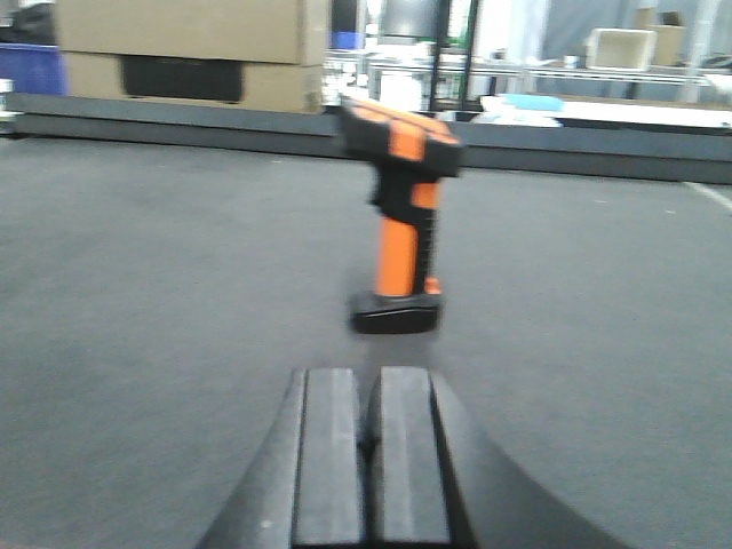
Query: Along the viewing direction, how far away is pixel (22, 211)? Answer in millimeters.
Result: The distance from the camera to pixel (22, 211) comes out to 727 mm.
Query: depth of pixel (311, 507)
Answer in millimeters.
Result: Measured from the camera, pixel (311, 507) is 78 mm away.
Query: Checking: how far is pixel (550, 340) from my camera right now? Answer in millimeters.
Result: From the viewpoint of this photo, pixel (550, 340) is 469 mm away.
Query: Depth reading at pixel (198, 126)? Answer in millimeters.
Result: The distance from the camera to pixel (198, 126) is 1107 mm.
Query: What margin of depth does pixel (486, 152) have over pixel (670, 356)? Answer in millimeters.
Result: The depth of pixel (486, 152) minus the depth of pixel (670, 356) comes out to 585 mm.
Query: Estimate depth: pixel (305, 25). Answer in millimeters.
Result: The distance between the lens and pixel (305, 25) is 1071 mm.
